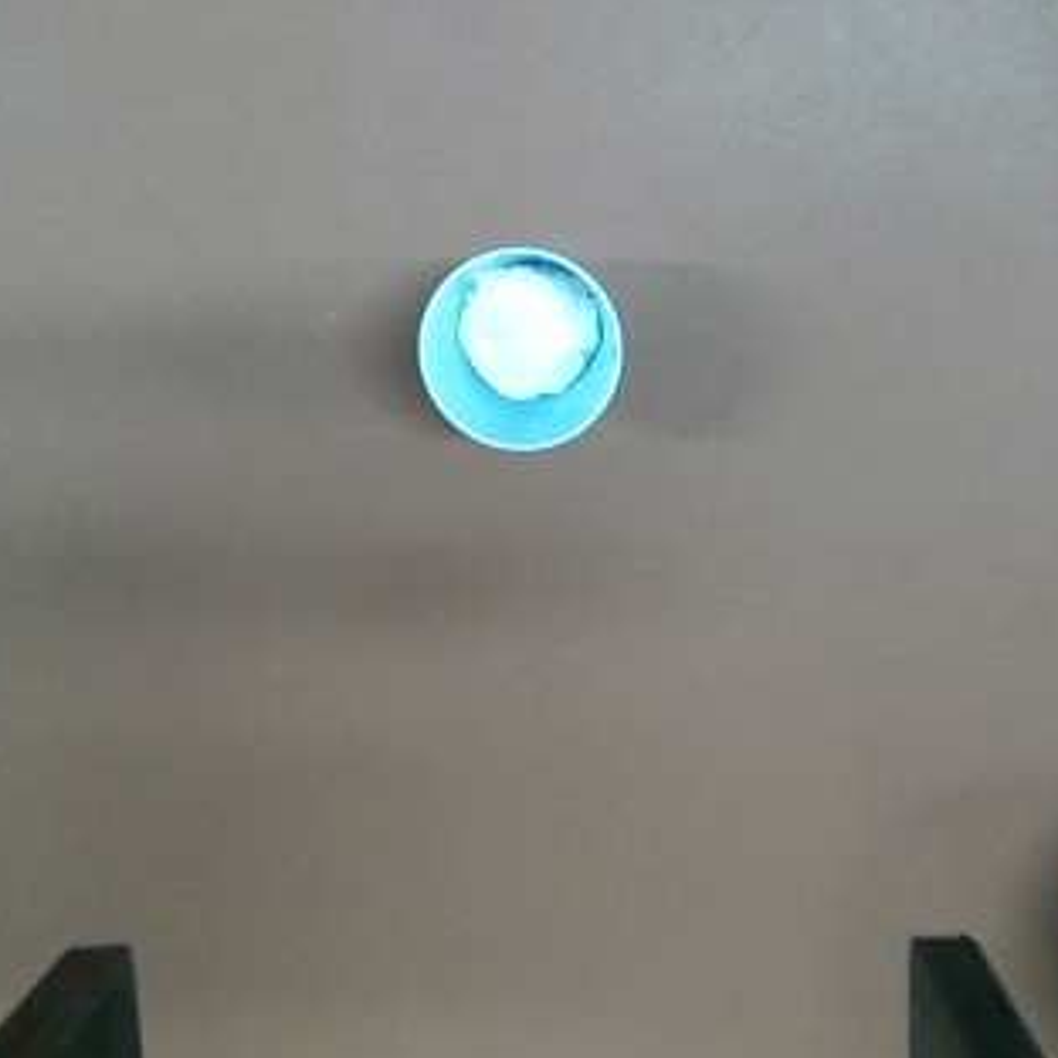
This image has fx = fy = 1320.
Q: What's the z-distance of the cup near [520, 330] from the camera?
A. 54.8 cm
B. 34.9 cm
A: A.
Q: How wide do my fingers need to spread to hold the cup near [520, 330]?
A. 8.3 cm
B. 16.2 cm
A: A.
